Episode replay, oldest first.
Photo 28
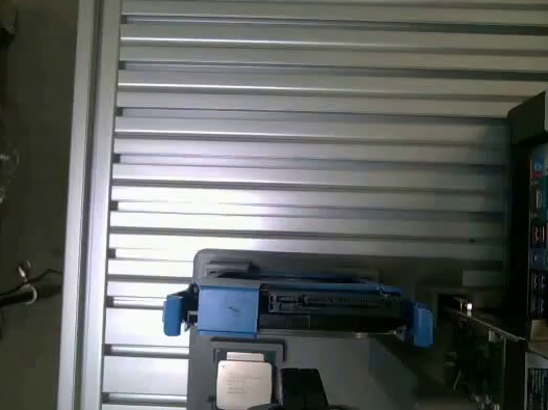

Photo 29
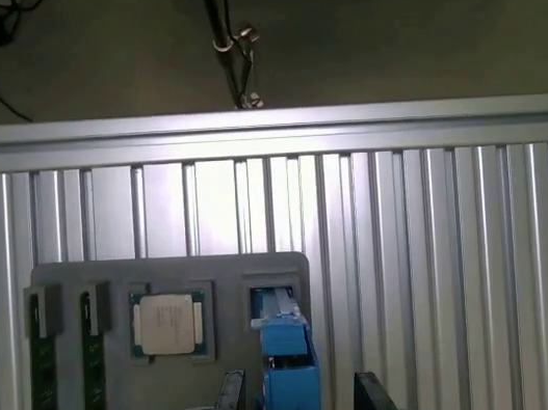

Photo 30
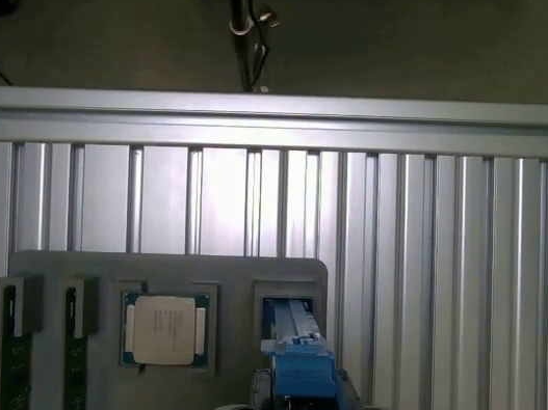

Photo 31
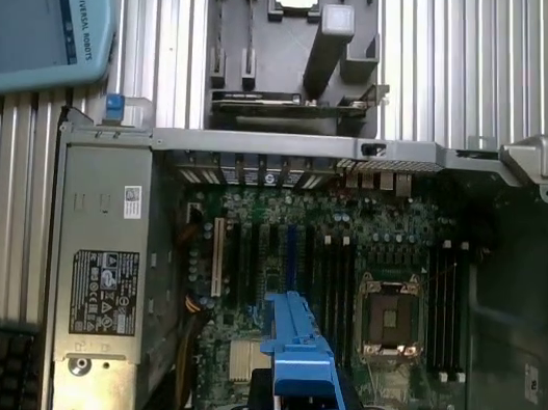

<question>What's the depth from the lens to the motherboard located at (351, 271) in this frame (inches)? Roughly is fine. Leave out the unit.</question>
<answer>18</answer>
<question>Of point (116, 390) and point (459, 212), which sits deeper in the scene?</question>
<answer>point (459, 212)</answer>
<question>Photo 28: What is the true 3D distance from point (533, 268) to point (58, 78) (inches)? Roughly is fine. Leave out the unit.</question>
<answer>51</answer>
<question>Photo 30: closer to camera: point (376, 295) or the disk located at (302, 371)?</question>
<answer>disk located at (302, 371)</answer>
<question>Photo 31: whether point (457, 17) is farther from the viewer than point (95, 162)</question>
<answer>Yes.</answer>
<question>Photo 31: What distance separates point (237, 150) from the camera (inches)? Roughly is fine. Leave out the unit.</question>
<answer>13</answer>
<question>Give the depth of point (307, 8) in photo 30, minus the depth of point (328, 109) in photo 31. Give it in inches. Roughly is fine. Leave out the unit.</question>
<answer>28</answer>
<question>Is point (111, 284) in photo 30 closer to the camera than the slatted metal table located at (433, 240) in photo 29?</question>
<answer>Yes.</answer>
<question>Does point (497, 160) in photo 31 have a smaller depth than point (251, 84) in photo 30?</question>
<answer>Yes.</answer>
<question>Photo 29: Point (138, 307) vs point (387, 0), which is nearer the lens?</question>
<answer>point (138, 307)</answer>
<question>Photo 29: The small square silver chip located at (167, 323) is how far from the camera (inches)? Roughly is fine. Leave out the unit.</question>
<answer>11</answer>
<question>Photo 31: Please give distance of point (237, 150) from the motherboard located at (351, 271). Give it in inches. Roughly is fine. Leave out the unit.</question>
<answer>9</answer>
